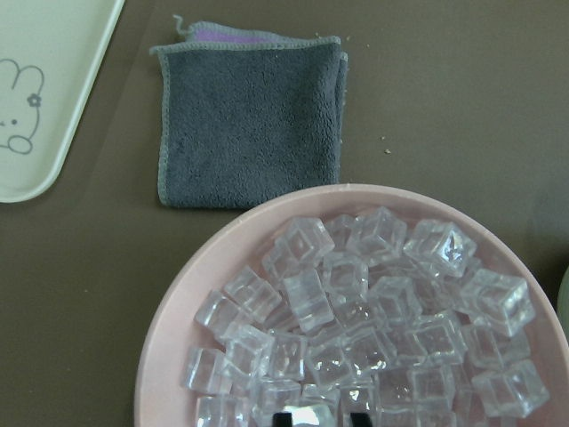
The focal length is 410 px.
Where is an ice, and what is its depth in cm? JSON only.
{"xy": [247, 289], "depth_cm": 23.9}
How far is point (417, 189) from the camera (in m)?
0.29
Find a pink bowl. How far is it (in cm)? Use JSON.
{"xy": [163, 402], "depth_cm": 20.4}
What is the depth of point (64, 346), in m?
0.28
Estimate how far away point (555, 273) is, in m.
0.29
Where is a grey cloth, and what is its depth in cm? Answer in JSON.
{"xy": [252, 111], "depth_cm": 28.8}
